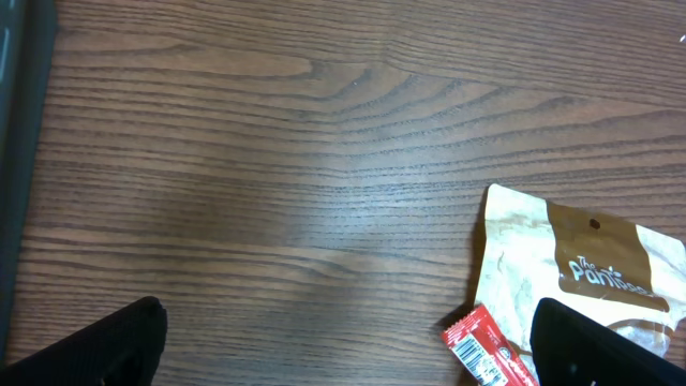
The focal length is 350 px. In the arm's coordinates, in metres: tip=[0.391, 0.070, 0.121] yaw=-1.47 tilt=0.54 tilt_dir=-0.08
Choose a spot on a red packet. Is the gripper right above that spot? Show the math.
Red packet: pixel (475, 339)
Where the gripper would land: (321, 262)
Offset right in the image ≈ 0.093 m
Offset up in the image ≈ -0.046 m
Image right, in the arm's axes = (cos(yaw), sin(yaw)) = (cos(-1.47), sin(-1.47)) = (0.101, -0.995)
Image up, in the arm's axes = (-sin(yaw), cos(yaw)) = (0.995, 0.101)
Move = offset right × image right + offset up × image up = 0.093 × (0.101, -0.995) + (-0.046) × (0.995, 0.101) = (-0.036, -0.097) m
Goal = tip + move = (0.391, 0.070) + (-0.036, -0.097) = (0.355, -0.027) m
Distance to move = √((-0.036)² + (-0.097)²) = 0.103 m
Lined up (within 0.02 m)? 0.103 ≥ 0.02, so no
